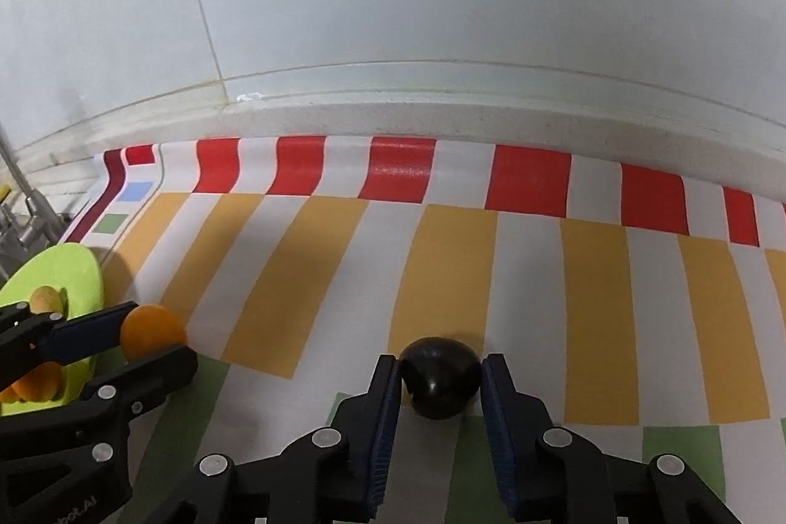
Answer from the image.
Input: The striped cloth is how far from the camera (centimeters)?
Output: 14 centimetres
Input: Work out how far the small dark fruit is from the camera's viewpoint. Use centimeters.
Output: 12 centimetres
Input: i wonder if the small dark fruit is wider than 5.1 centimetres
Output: No
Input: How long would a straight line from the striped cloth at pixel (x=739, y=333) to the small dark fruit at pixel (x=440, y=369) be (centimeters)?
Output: 15 centimetres
